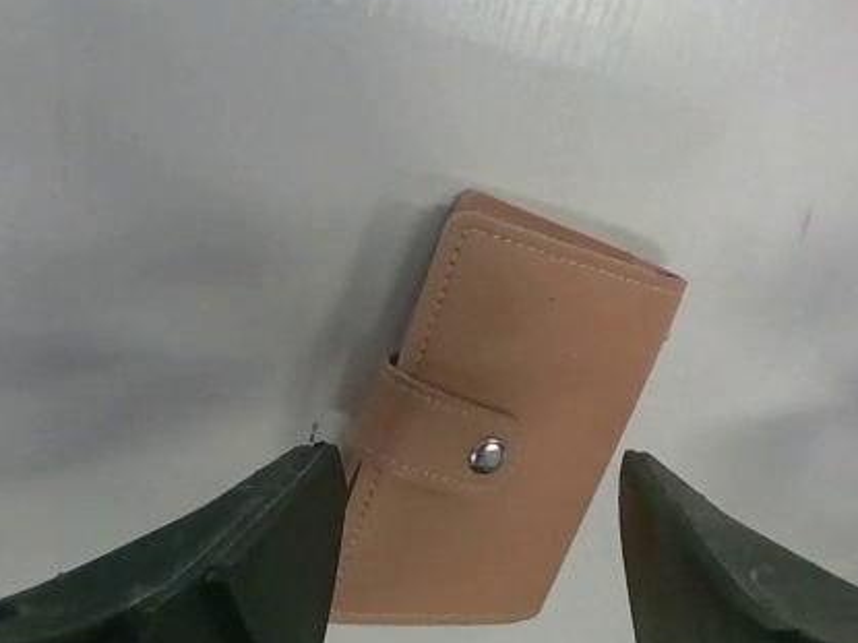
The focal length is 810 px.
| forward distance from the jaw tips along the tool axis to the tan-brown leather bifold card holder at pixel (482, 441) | 2.7 centimeters. |
